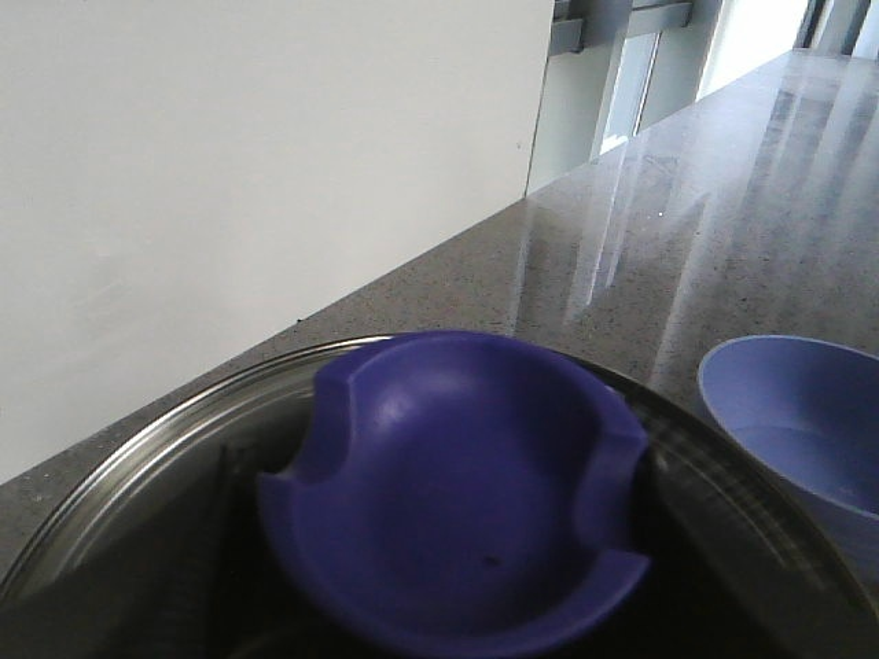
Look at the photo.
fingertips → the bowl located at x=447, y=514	1.7cm
